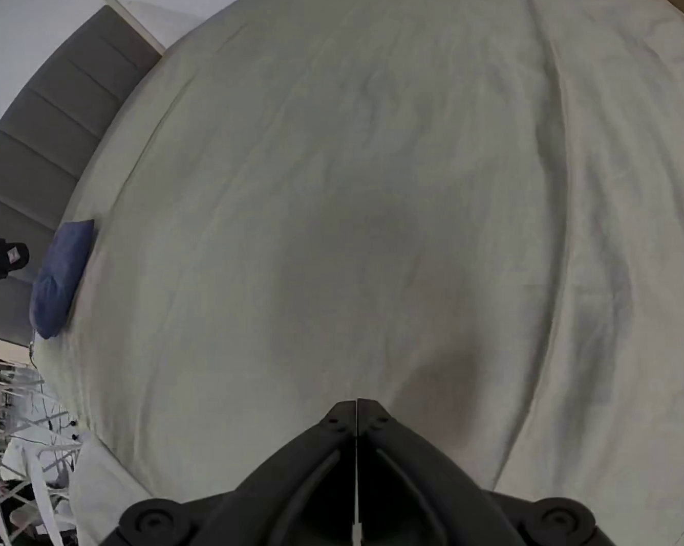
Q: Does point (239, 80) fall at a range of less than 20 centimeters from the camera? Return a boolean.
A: False
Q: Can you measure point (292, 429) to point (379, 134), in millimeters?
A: Approximately 183 millimeters.
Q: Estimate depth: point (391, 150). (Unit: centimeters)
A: Approximately 17 centimeters.
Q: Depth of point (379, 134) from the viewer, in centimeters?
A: Approximately 17 centimeters.
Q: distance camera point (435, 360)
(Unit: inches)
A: Approximately 5 inches.
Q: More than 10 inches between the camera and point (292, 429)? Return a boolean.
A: False
